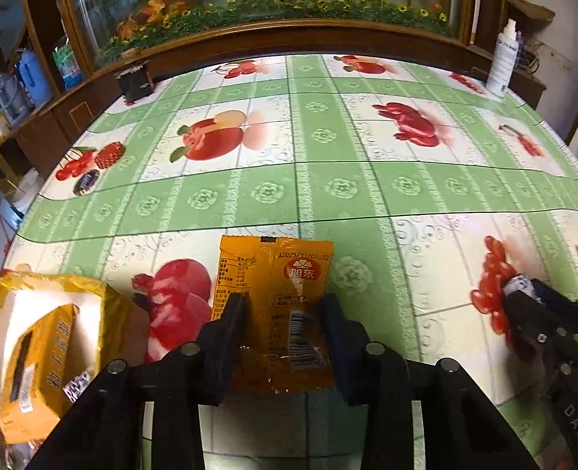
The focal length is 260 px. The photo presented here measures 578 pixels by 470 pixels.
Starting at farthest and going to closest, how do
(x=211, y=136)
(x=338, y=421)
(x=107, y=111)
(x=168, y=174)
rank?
1. (x=107, y=111)
2. (x=211, y=136)
3. (x=168, y=174)
4. (x=338, y=421)

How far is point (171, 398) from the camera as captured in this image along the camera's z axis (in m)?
0.05

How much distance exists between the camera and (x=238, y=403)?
0.337 ft

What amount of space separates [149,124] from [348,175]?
251mm

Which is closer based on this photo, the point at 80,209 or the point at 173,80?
the point at 80,209

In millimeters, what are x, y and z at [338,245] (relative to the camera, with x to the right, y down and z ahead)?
(30, 6, 151)

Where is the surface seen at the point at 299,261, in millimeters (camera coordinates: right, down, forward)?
(5, 12, 114)

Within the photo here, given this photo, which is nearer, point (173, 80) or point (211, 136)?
point (211, 136)

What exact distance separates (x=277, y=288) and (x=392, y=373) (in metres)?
0.06

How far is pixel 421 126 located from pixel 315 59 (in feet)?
0.76

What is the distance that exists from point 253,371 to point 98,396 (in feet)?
0.22

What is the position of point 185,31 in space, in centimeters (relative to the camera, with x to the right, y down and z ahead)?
(-42.1, -84.4, 74.2)

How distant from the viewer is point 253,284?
112 millimetres

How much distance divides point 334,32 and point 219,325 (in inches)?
43.82

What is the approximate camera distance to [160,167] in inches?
8.17

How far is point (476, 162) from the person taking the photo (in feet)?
0.64

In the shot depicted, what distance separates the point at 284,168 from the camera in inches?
7.58

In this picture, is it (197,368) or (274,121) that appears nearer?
(197,368)

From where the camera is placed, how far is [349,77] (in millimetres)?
303

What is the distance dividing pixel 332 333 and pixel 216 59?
111.1 centimetres

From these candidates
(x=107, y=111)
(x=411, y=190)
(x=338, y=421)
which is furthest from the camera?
(x=107, y=111)

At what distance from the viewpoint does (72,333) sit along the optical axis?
116mm

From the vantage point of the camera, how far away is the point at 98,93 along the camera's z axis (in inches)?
32.48
